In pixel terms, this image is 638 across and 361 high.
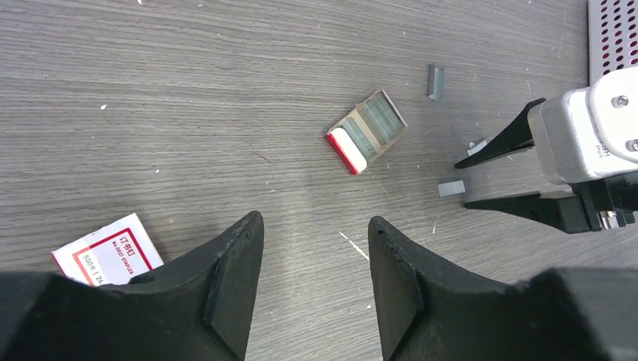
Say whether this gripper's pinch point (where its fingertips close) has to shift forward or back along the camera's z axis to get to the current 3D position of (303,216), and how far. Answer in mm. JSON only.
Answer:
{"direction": "forward", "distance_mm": 77}

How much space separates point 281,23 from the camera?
9.57 inches

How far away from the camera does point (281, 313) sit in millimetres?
209

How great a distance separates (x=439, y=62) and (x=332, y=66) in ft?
0.427

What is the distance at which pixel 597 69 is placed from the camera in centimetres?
47.5

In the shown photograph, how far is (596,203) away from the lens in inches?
7.35

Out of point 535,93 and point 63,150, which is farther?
point 535,93

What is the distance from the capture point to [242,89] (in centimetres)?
22.0

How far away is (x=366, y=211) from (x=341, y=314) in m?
0.078

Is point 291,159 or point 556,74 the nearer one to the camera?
point 291,159

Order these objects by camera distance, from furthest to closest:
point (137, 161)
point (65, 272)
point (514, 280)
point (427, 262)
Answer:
point (514, 280)
point (137, 161)
point (65, 272)
point (427, 262)

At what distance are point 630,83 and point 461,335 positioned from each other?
183 mm

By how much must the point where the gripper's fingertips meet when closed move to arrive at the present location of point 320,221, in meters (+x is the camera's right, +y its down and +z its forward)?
(0.004, 0.010, 0.083)

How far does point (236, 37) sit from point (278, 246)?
0.147 metres

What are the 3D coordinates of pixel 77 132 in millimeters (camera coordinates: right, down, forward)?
(-129, -27, 172)

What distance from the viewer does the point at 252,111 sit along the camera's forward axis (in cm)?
22.1

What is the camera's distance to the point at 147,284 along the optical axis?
0.221ft

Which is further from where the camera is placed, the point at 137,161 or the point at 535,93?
the point at 535,93

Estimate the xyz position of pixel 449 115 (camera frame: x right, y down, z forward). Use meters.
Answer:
(0.128, -0.066, 0.317)

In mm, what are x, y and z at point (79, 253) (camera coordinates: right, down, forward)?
(-115, 34, 154)

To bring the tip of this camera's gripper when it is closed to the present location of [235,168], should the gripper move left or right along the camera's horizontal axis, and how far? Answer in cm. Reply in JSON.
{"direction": "left", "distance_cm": 5.1}

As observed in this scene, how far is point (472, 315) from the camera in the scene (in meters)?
0.048

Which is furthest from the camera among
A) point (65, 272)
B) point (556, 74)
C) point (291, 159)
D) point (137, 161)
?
point (556, 74)

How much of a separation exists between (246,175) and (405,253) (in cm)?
14.0

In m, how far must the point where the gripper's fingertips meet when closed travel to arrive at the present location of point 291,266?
0.079

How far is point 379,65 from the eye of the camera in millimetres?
283

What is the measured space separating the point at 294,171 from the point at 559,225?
176 millimetres
